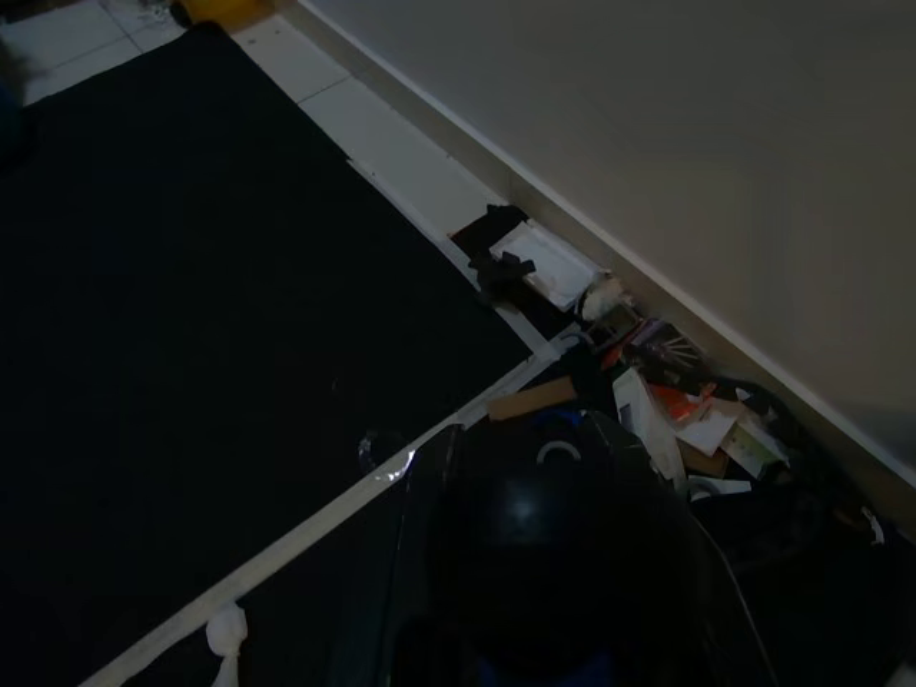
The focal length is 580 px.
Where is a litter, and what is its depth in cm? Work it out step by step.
Location: (657, 417)
Endpoints: (617, 378), (684, 482)
Size in the image = √((684 − 617)² + (482 − 378)²) = 124 px
Real size ≈ 16.3 cm
Distance = focal length × real size ÷ size in the image = 580 × 16.3 ÷ 124 = 76.2 cm
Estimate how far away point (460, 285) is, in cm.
99.2
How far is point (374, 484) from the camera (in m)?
0.827
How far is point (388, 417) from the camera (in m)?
0.879
